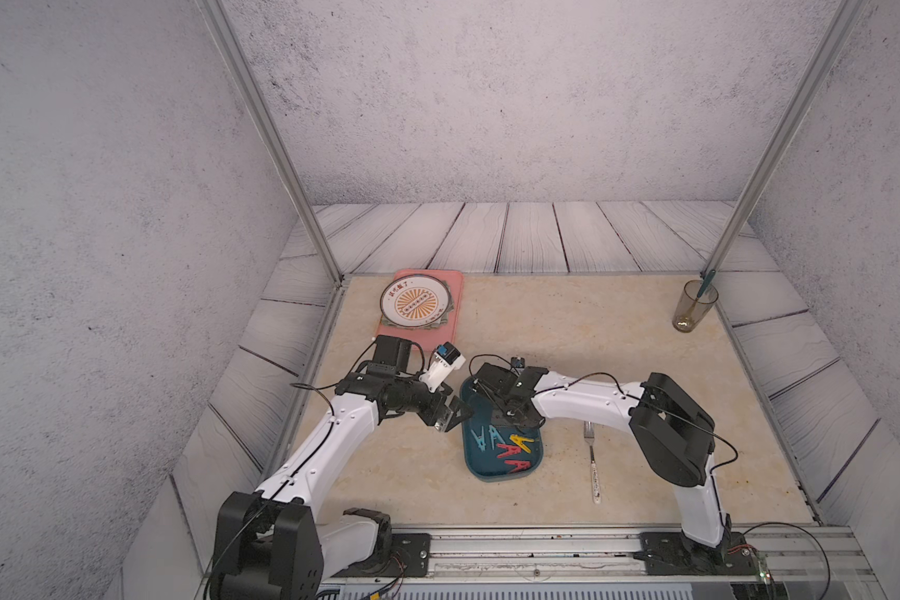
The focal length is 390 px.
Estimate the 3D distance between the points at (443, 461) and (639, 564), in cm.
43.2
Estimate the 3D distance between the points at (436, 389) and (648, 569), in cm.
51.4
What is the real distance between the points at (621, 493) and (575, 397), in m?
0.38
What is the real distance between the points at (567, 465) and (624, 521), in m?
0.15
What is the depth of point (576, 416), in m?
0.59
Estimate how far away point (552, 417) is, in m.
0.63
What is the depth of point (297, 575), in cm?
40.1
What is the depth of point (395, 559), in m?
0.74
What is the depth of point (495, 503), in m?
0.81
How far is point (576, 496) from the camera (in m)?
0.81
